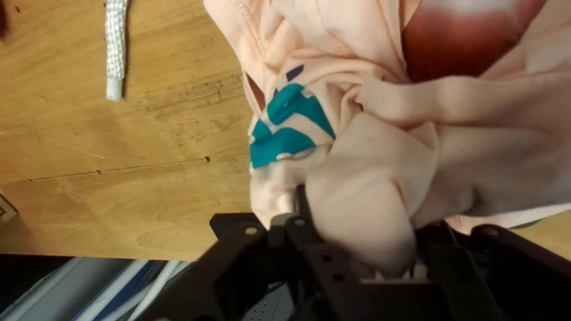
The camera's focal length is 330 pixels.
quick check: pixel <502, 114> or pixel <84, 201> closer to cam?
Pixel <502, 114>.
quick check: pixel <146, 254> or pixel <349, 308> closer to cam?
Pixel <349, 308>.
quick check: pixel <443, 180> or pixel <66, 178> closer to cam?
Pixel <443, 180>.
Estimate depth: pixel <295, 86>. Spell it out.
One hundred seventy-one millimetres.
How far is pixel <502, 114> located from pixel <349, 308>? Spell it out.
One hundred six millimetres.
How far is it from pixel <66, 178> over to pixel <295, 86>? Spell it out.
Three hundred sixty-two millimetres.
